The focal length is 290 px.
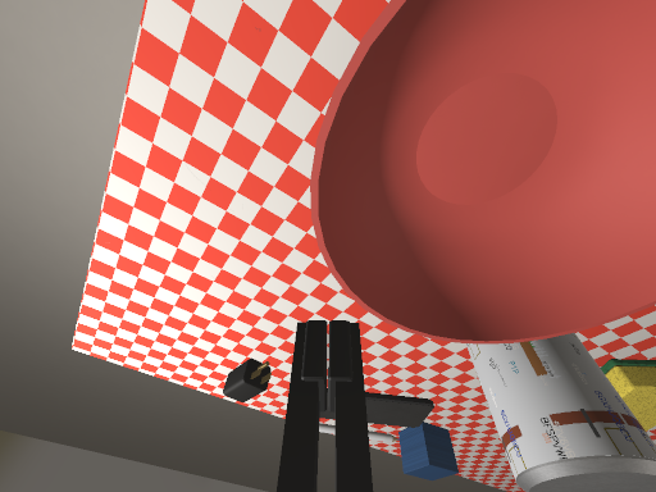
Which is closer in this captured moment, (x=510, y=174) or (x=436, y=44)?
(x=436, y=44)

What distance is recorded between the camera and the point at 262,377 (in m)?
0.31

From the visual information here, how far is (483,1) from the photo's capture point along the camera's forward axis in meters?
0.11

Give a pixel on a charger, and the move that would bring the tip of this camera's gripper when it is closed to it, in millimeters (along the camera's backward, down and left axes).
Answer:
(247,381), offset (-185, 103, 82)

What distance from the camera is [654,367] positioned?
27.1 centimetres

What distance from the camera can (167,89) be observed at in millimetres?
152

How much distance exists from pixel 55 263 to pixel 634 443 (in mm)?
1869

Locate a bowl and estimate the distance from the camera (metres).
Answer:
(493, 168), 0.164 metres

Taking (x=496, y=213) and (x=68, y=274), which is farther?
(x=68, y=274)

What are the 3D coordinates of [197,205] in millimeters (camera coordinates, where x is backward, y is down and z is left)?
(-196, -28, 89)

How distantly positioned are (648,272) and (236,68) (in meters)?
0.23

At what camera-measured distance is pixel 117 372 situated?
198.7 centimetres

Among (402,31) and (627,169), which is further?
(627,169)

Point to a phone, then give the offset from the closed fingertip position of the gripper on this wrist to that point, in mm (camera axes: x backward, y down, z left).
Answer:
(392, 410), offset (-247, 169, -80)

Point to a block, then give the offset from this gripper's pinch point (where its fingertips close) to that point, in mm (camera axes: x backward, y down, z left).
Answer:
[427,452], offset (-251, 224, -125)

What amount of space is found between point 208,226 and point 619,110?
9.41 inches

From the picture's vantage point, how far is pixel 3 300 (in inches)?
61.01

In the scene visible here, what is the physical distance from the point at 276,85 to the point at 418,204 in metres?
0.10

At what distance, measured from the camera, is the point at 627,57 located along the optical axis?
12.0cm

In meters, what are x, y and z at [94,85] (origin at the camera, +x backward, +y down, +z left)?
(-0.863, -0.483, 0.702)

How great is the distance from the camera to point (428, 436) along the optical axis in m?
0.38

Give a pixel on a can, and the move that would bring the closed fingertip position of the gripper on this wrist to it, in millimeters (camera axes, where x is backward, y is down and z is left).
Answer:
(563, 418), offset (-31, 49, -115)
